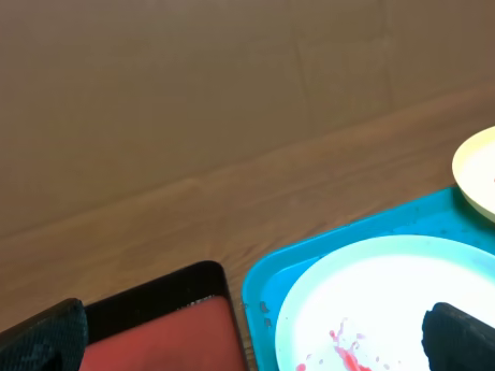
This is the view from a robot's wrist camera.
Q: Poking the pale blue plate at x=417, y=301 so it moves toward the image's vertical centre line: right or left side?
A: right
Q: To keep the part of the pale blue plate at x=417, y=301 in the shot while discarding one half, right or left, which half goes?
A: left
